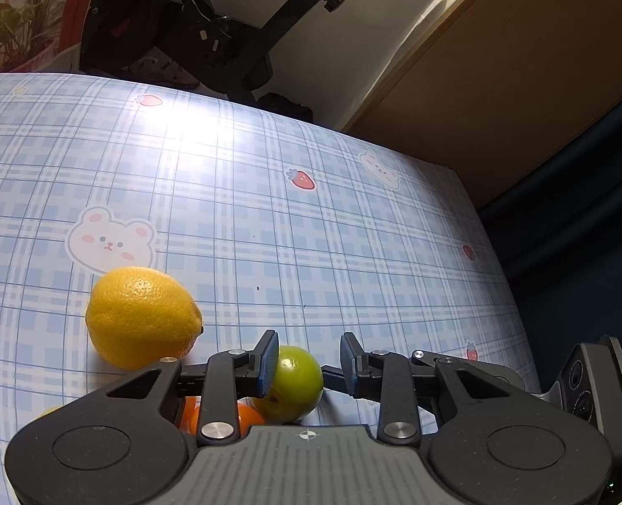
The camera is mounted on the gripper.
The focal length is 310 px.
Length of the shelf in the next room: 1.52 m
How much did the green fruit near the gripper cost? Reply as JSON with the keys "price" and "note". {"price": null, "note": "The photo doesn't show what the fruit cost, so I can't tell."}
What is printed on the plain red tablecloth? It's blue and white checked, with animal faces and strawberries.
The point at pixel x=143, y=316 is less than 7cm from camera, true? nope
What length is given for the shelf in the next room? The shelf in the next room is given as 1.52 m long.
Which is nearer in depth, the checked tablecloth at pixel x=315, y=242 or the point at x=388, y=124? Going with the checked tablecloth at pixel x=315, y=242.
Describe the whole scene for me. A dark gripper reaches in from the bottom of the view over a table covered with a pale blue and white checked cloth decorated with cartoon animal faces and strawberries. A yellow fruit sits on the left, with a green one and some orange ones close to the gripper's jaws. Behind the table are some dark equipment, a brown panel and a dark curtain-like fabric.
